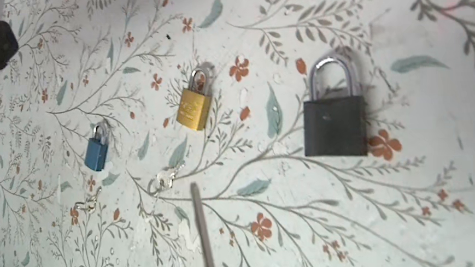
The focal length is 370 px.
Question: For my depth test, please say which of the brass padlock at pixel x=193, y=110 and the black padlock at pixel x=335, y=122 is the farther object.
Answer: The brass padlock

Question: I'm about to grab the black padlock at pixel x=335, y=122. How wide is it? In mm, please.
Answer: 30 mm

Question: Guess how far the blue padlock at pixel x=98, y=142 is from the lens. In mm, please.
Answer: 356 mm

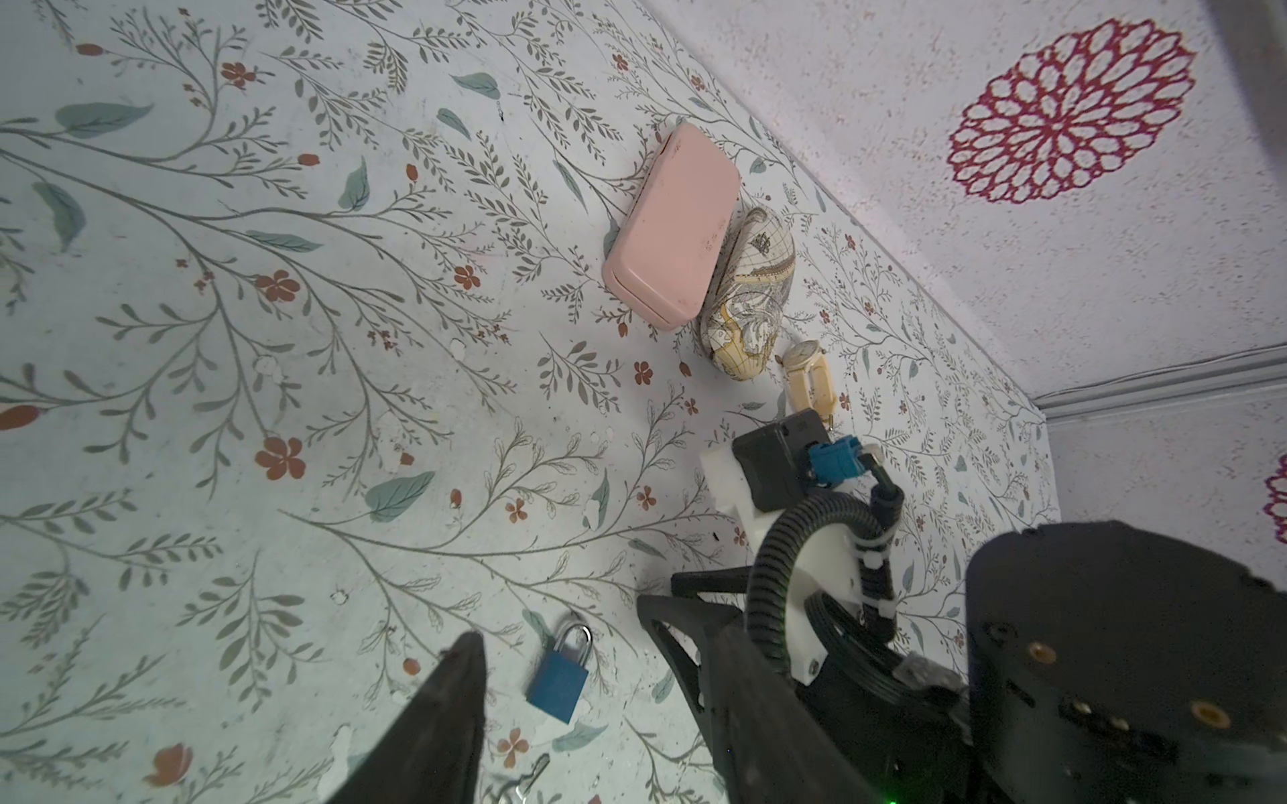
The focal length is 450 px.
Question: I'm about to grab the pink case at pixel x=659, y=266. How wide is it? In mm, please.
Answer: 72 mm

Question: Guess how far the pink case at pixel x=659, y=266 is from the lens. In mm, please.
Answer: 301 mm

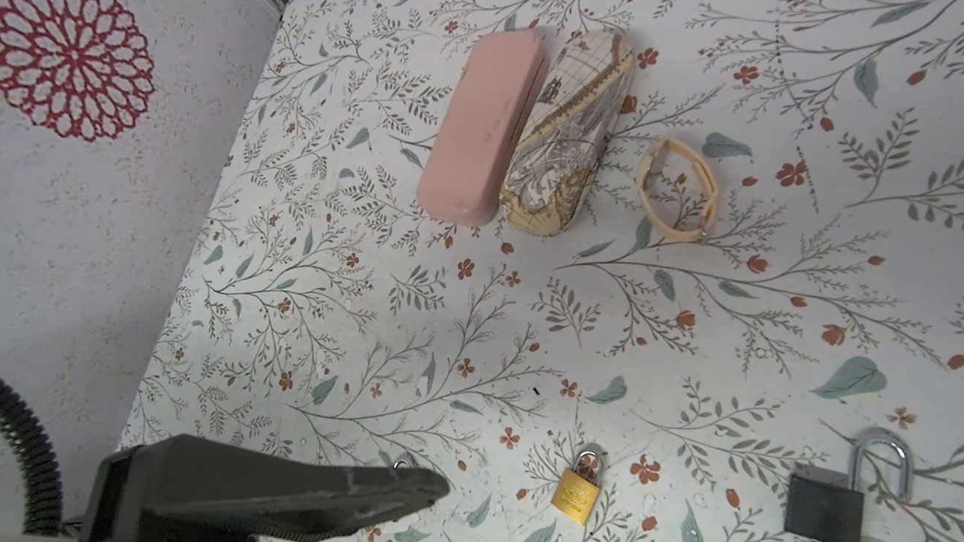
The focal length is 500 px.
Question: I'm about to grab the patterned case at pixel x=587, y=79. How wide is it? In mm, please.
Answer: 61 mm

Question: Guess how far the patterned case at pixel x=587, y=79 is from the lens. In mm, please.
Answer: 373 mm

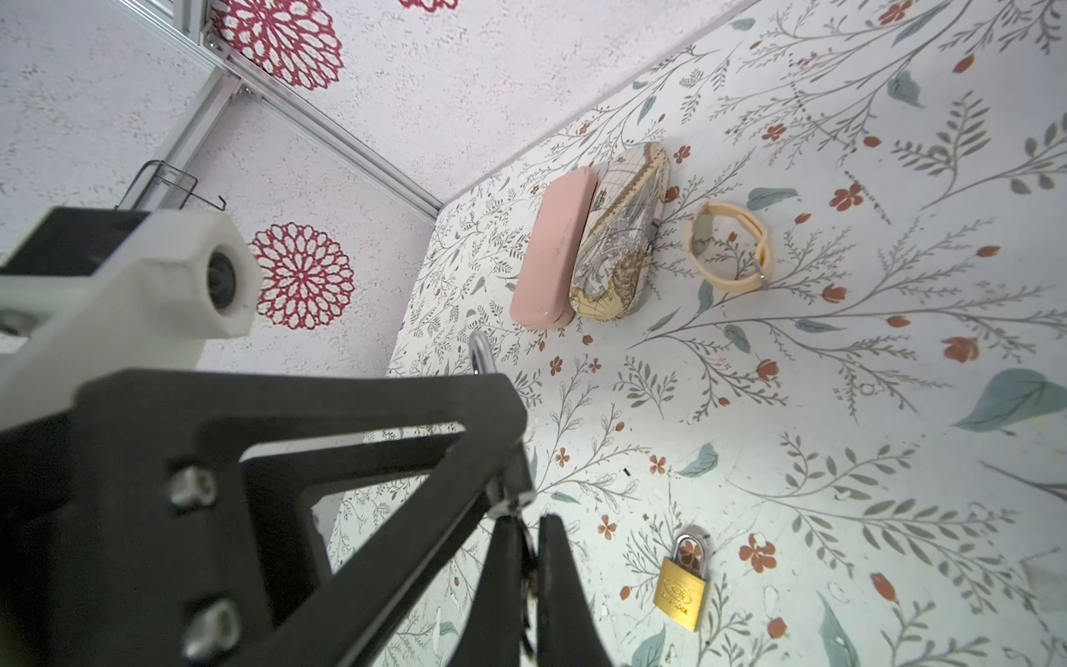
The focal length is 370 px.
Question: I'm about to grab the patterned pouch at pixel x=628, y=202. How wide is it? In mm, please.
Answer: 59 mm

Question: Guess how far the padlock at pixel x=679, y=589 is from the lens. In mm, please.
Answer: 204 mm

